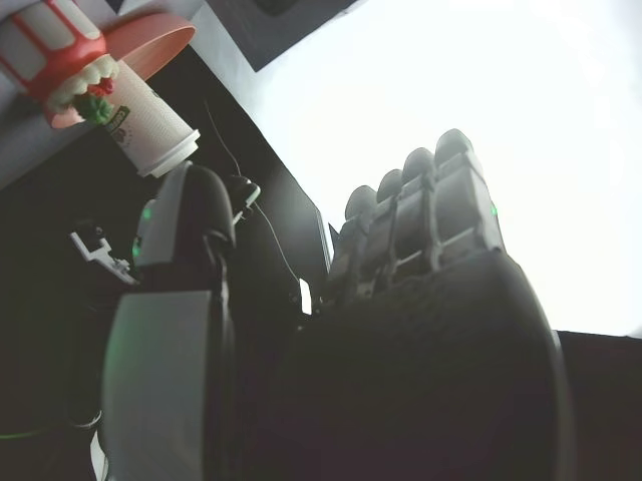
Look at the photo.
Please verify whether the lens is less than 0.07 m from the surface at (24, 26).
No.
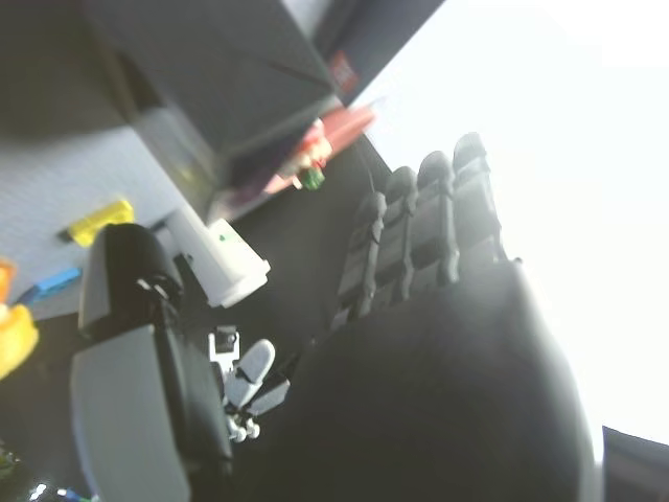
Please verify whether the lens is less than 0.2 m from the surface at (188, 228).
No.
